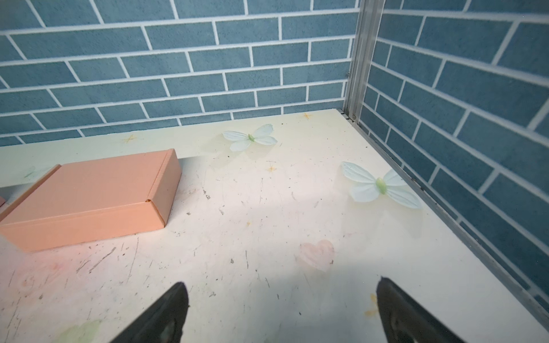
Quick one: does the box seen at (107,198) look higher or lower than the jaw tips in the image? Higher.
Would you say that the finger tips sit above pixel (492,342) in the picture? Yes.
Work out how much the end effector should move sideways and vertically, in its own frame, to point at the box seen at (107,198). Left: 7.5 inches, down: 1.1 inches.
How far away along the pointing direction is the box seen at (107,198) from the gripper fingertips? 4.9 inches.
